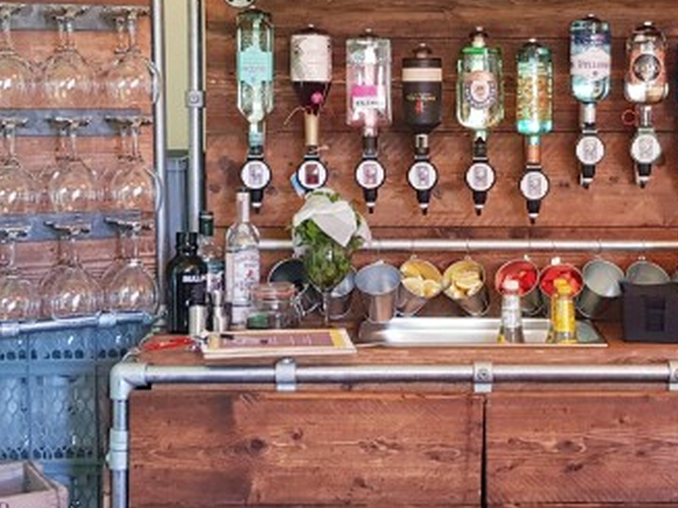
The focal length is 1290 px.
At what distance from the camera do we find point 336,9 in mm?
3069

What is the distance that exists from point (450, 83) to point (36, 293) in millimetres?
1070

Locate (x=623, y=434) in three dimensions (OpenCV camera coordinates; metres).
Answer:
(0.57, 0.37, 2.58)

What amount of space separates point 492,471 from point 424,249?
0.69m

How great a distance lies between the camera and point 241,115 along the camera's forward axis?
10.1 ft

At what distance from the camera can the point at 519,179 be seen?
3.09 m

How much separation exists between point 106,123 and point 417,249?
781mm

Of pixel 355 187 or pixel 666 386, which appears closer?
pixel 666 386

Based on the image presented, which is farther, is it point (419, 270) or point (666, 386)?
point (419, 270)

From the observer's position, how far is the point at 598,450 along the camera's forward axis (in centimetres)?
259

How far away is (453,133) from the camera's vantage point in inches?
122

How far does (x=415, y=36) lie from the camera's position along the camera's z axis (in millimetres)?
3069

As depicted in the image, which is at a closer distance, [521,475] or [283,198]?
[521,475]

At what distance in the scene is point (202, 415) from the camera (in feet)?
8.71

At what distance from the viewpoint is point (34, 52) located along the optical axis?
119 inches

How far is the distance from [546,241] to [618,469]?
2.23 ft

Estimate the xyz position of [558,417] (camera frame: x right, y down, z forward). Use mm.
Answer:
(444, 332, 2595)

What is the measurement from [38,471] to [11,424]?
25 cm

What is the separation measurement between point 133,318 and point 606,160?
46.1 inches

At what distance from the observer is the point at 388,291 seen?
3.07m

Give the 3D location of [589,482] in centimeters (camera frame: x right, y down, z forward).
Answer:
(51, 46, 259)
